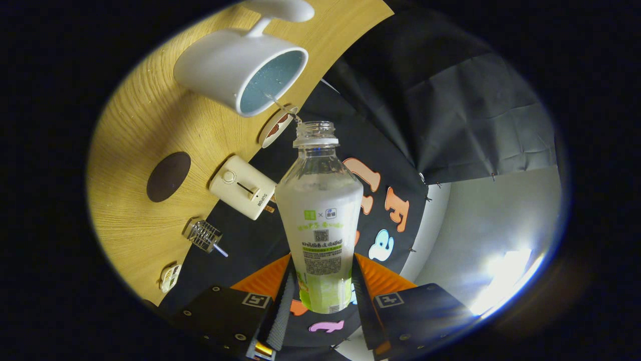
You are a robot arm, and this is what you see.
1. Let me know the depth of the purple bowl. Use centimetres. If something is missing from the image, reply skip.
skip
2. Next: the bottle or the surface at (370, 218), which is closer to the camera? If something is missing from the image, reply skip.
The bottle
